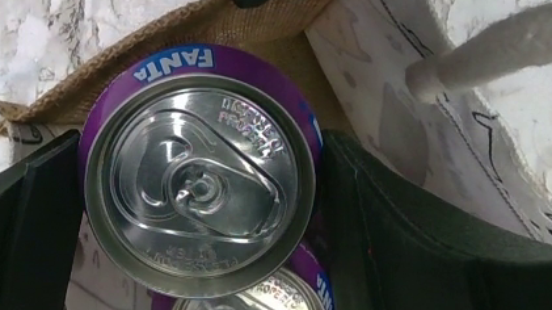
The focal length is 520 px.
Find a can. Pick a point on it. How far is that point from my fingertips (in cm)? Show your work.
Where the fingertips would meet: pixel (204, 143), depth ≈ 14.9 cm
Can: pixel (199, 151), depth ≈ 11.9 cm
Ahead = object depth − fingertip depth = 11.9 − 14.9 = -3.0 cm
Right of the fingertips ≈ 0.0 cm
Down from the fingertips ≈ -0.2 cm
Straight-line distance = √(ahead² + right² + down²) = √((-3.0)² + 0.0² + (-0.2)²) = 3.0 cm
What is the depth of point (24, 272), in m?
0.095
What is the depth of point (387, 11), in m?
0.179
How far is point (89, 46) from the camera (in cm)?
29.0
